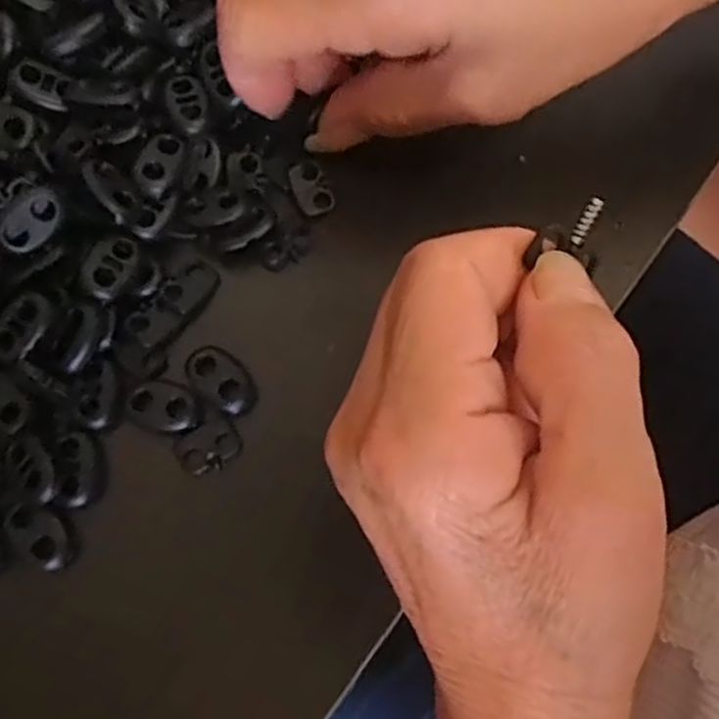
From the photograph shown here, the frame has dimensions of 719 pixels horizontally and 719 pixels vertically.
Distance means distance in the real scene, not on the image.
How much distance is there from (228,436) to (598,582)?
0.112 m

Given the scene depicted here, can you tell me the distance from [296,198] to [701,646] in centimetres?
22.7

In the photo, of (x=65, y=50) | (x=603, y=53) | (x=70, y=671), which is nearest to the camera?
(x=603, y=53)

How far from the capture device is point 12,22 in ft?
0.681

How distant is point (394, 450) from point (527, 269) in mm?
54

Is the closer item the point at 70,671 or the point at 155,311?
the point at 155,311

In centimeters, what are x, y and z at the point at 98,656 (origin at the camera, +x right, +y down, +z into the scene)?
(-21.2, 24.1, 58.5)

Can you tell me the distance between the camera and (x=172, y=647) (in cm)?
62.3

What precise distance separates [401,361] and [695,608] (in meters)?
0.222

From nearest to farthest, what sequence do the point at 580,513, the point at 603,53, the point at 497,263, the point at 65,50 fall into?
1. the point at 580,513
2. the point at 497,263
3. the point at 603,53
4. the point at 65,50

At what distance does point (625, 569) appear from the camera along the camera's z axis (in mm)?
141

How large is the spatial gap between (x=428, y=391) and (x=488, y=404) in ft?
0.042

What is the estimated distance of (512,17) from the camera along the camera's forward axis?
0.550 ft

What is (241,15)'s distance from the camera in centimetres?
17.8

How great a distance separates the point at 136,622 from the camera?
62.1 centimetres

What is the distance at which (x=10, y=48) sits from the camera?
20.9 centimetres

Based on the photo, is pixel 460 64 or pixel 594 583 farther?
pixel 460 64

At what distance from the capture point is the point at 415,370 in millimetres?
143

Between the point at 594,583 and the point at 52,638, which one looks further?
the point at 52,638

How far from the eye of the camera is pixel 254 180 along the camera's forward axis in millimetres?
226

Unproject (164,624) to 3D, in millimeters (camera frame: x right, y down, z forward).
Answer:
(-171, 232, 632)

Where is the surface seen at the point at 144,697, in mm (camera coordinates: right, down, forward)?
(-174, 274, 583)

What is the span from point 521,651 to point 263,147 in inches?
6.52
